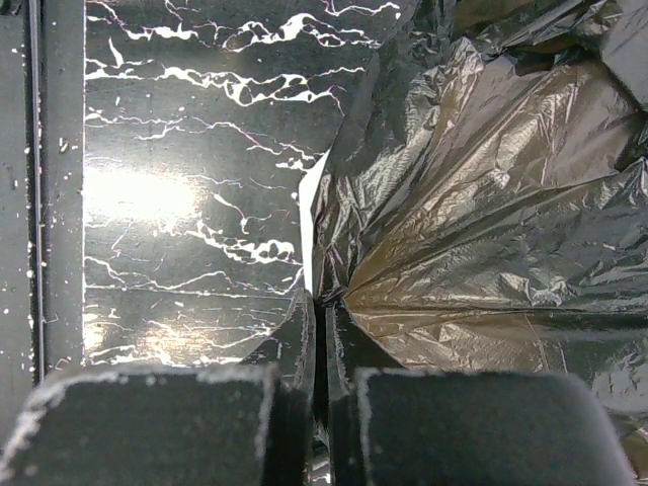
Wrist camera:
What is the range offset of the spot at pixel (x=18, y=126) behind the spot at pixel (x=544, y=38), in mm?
around 226 mm
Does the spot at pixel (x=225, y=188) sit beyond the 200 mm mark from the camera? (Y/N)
Y
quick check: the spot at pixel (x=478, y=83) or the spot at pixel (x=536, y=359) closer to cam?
the spot at pixel (x=478, y=83)
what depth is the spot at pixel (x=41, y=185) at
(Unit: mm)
around 358 mm
